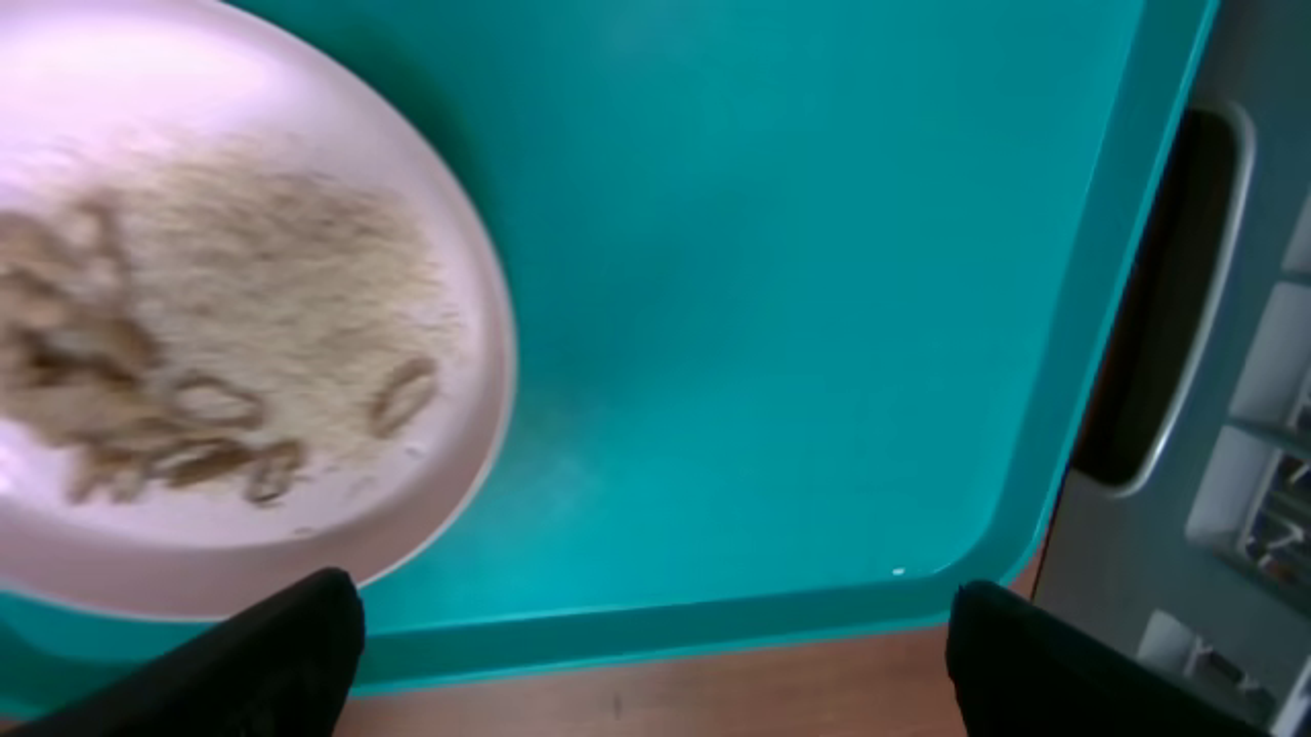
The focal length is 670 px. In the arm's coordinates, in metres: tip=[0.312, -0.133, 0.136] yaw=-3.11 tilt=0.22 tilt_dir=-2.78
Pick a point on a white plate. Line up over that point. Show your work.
White plate: pixel (144, 74)
Going straight down, the gripper lands at: (569, 315)
Error right in the picture ~ -0.106 m
Error up in the picture ~ 0.072 m
Picture right, in the arm's axes = (cos(yaw), sin(yaw)) = (cos(-3.11), sin(-3.11)) = (-1.000, -0.032)
Picture up, in the arm's axes = (-sin(yaw), cos(yaw)) = (0.032, -1.000)
Move = error right * picture right + error up * picture up = -0.106 * (-1.000, -0.032) + 0.072 * (0.032, -1.000) = (0.108, -0.069) m
Target = tip + move = (0.312, -0.133) + (0.108, -0.069) = (0.420, -0.202) m
Distance to move = sqrt(0.108**2 + (-0.069)**2) = 0.128 m
Lined up before moving (within 0.02 m)? 0.128 >= 0.02, so no
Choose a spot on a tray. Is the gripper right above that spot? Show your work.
Tray: pixel (812, 193)
Going straight down, the gripper lands at: (569, 315)
Error right in the picture ~ 0.083 m
Error up in the picture ~ 0.039 m
Picture right, in the arm's axes = (cos(yaw), sin(yaw)) = (cos(-3.11), sin(-3.11)) = (-1.000, -0.032)
Picture up, in the arm's axes = (-sin(yaw), cos(yaw)) = (0.032, -1.000)
Move = error right * picture right + error up * picture up = 0.083 * (-1.000, -0.032) + 0.039 * (0.032, -1.000) = (-0.082, -0.042) m
Target = tip + move = (0.312, -0.133) + (-0.082, -0.042) = (0.230, -0.175) m
Distance to move = sqrt((-0.082)**2 + (-0.042)**2) = 0.092 m
Lined up (within 0.02 m)? 0.092 >= 0.02, so no
